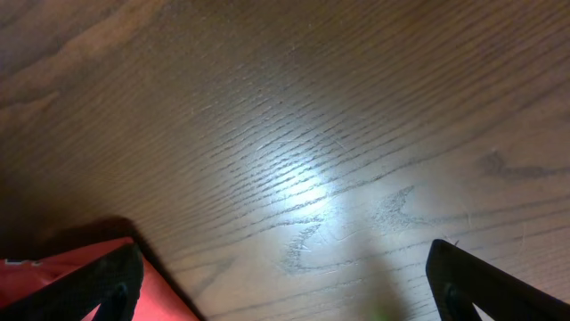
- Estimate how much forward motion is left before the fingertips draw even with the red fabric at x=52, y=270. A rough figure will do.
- 10 cm.
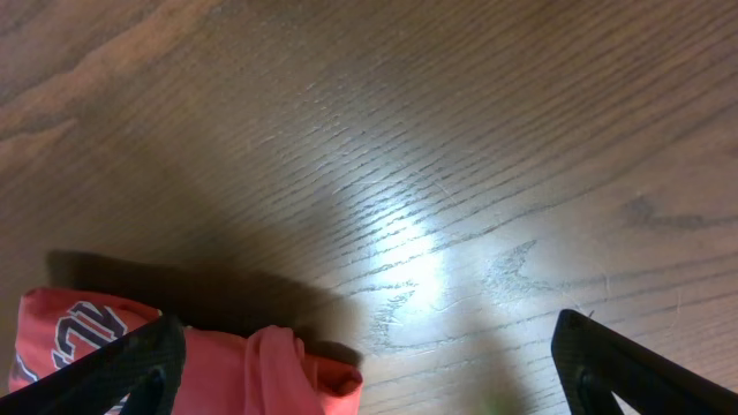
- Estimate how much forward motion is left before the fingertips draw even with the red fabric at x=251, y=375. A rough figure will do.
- 9 cm.
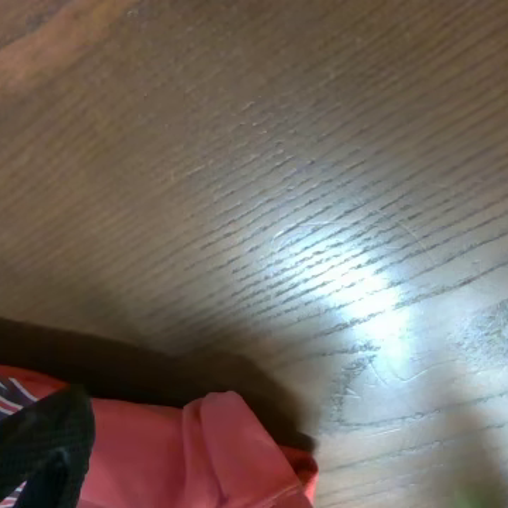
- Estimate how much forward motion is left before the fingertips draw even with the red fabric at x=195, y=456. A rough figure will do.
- 9 cm.
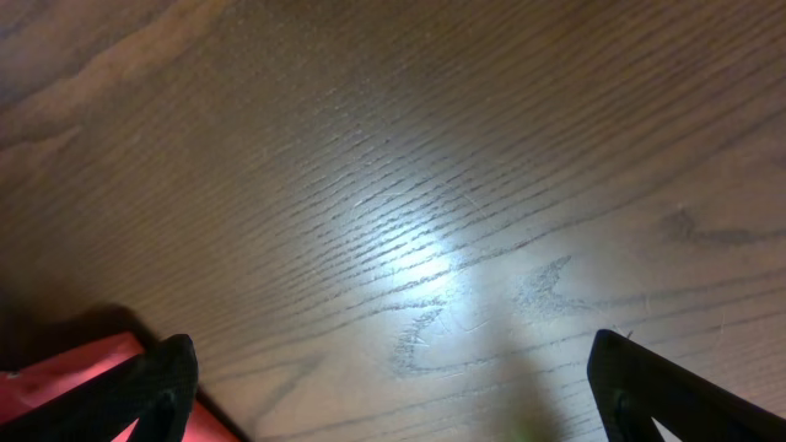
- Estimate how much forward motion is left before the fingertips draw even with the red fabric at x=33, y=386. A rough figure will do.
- 9 cm.
